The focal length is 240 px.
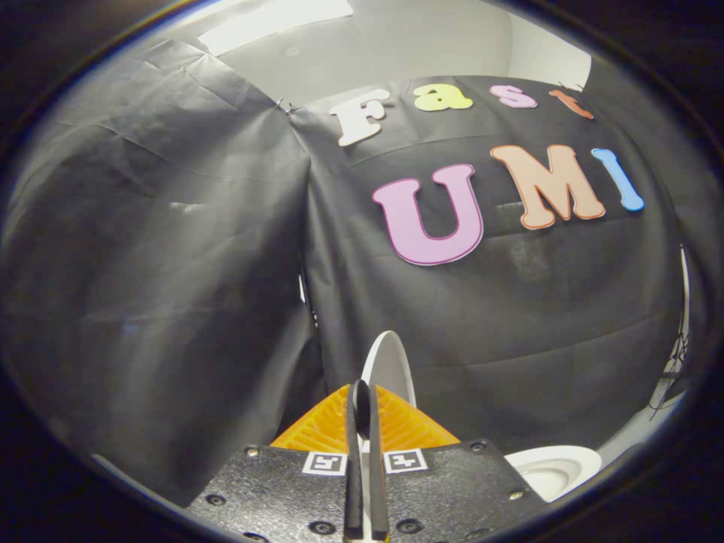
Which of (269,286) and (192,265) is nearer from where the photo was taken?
(192,265)

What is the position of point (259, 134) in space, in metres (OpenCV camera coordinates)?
(-0.392, -0.595, 0.715)

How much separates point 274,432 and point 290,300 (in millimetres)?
371

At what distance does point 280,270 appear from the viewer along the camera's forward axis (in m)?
0.578

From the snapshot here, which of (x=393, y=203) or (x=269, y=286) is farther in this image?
(x=393, y=203)

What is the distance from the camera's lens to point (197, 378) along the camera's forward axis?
0.295 meters

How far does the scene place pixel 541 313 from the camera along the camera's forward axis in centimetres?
47.8

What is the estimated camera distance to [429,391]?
21.51 inches

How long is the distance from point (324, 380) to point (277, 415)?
0.677 ft

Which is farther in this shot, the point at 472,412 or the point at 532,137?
the point at 532,137

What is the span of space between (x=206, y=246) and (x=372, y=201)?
1.727 ft

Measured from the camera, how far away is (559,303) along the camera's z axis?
46.0 centimetres

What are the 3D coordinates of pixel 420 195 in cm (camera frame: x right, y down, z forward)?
(17.5, -26.3, 68.7)

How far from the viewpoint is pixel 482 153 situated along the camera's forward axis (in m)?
0.624

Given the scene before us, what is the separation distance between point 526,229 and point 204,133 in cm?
96.4

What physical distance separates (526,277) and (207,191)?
814mm

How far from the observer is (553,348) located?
43.8cm

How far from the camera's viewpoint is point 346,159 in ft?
2.737

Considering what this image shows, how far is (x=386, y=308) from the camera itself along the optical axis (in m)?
0.652

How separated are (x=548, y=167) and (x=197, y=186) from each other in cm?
98.3

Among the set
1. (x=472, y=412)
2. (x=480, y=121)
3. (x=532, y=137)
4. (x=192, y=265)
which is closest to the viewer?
(x=192, y=265)

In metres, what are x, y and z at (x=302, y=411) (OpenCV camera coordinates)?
(-0.144, 0.380, 0.474)

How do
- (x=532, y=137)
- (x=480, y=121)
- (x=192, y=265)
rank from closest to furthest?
(x=192, y=265), (x=532, y=137), (x=480, y=121)
